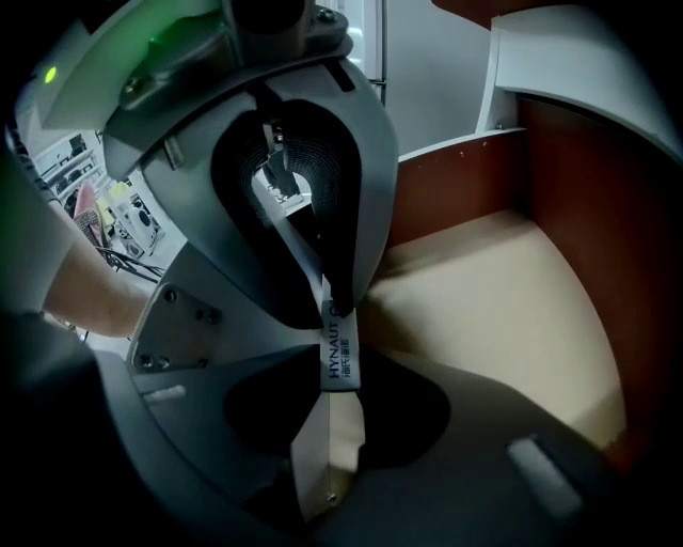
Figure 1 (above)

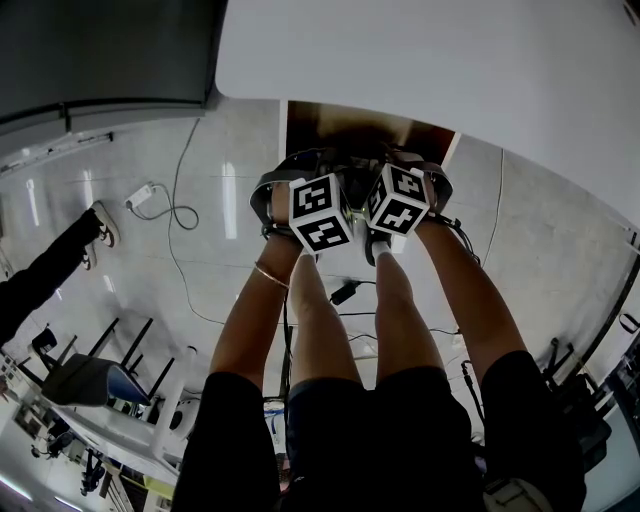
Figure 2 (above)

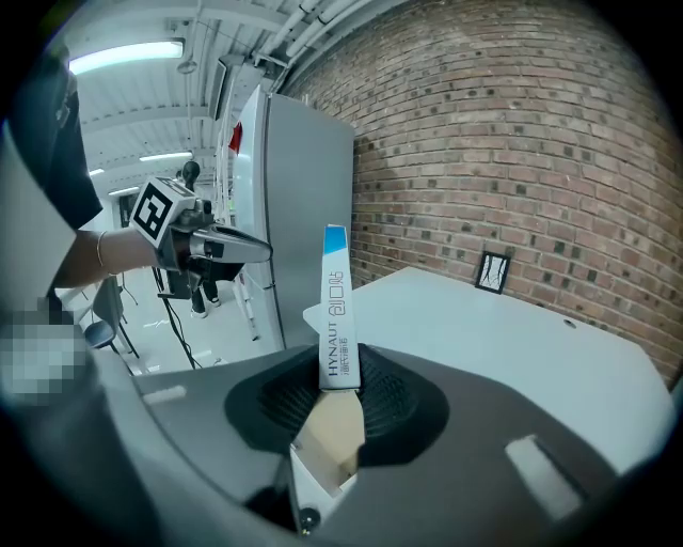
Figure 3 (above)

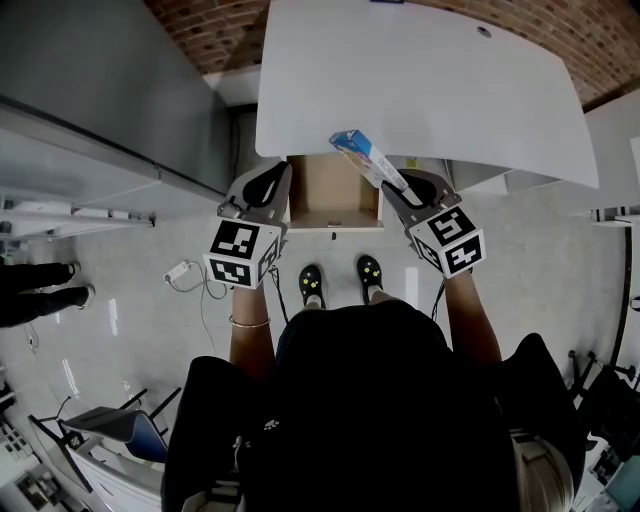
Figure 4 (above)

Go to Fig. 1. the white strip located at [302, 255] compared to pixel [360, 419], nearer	Pixel [360, 419].
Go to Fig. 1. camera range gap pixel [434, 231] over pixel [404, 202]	29 millimeters.
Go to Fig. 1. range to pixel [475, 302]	124 millimeters.
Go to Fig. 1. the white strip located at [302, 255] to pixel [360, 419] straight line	174 millimeters.
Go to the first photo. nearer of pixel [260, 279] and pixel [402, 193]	Pixel [260, 279].
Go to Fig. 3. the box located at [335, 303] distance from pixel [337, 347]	29 millimeters.
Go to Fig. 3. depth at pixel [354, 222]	1012 millimeters.
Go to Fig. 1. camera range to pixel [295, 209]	167 millimeters.
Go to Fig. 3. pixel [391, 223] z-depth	823 millimeters.
